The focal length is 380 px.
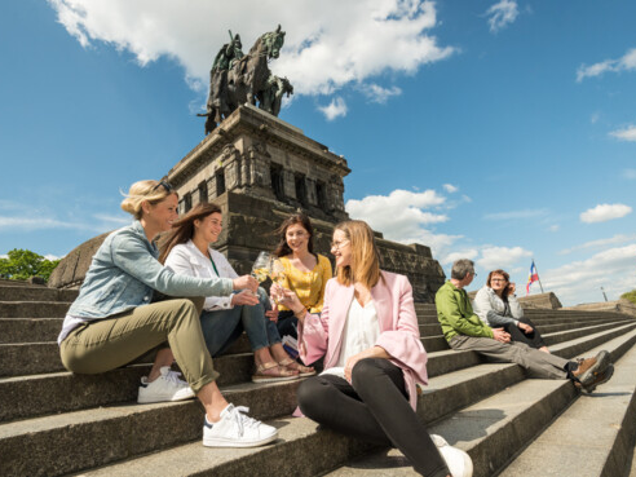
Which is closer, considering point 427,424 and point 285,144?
point 427,424

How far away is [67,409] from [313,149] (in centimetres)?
1497

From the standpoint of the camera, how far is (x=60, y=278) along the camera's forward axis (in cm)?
862

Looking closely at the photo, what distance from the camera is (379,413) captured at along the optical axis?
1956 millimetres

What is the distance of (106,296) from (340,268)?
1.52 m

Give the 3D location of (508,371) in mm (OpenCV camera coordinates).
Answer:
(2043, 1432, 4190)

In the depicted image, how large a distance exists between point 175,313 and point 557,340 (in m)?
8.30

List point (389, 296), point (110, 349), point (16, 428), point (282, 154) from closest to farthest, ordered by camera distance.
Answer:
1. point (16, 428)
2. point (110, 349)
3. point (389, 296)
4. point (282, 154)

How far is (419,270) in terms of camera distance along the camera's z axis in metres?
13.3

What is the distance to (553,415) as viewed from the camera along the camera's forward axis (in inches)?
135

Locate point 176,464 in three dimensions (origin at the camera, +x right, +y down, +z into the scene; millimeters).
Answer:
(-634, 1008, 1651)

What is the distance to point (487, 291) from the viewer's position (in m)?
5.35

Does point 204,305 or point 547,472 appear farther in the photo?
point 204,305

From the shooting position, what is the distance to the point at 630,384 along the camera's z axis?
14.1 ft

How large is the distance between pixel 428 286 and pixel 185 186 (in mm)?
10954

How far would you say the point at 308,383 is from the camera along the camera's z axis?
2139 mm

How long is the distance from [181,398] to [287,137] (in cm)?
1398

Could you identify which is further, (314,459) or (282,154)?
(282,154)

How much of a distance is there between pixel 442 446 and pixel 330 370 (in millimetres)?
748

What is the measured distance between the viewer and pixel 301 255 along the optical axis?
12.2ft

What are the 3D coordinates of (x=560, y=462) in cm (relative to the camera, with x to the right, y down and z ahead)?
(143, 132, 232)

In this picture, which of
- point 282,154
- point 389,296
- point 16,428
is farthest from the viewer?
point 282,154

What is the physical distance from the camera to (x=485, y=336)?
15.4ft
